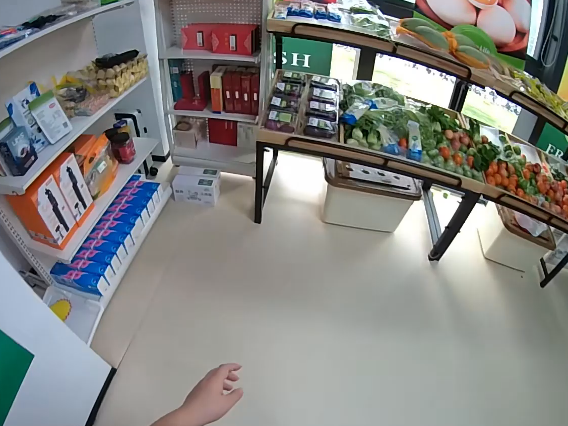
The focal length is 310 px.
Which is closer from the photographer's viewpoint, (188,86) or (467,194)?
(467,194)

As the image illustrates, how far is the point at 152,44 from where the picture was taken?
1.580 metres

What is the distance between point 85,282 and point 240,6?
1.750 m

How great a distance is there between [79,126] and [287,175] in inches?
56.50

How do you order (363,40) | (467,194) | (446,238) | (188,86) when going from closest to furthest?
(363,40) < (467,194) < (446,238) < (188,86)

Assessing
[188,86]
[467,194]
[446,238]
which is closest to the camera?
[467,194]

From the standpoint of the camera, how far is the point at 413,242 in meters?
1.841

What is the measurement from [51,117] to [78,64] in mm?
498

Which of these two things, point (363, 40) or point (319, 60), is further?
point (319, 60)

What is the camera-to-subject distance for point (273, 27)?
1.293m

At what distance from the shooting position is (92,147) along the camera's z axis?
1.181 meters

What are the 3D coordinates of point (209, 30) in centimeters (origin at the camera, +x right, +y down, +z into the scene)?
(-37.2, -106.0, 153.1)

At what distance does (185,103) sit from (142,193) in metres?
0.727

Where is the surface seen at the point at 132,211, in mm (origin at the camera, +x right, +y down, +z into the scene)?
(-785, -13, 1486)

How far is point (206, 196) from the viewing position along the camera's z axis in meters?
1.846

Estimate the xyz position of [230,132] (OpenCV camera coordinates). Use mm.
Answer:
(-351, -551, 2061)

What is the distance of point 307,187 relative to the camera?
2.099m

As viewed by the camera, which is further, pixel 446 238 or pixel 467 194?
pixel 446 238

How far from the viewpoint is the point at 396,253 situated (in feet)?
5.907

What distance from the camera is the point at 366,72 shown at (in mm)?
1689

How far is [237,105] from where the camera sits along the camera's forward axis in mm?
1833

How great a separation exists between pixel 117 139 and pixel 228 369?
1.287 metres

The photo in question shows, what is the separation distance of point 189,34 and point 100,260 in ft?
4.539
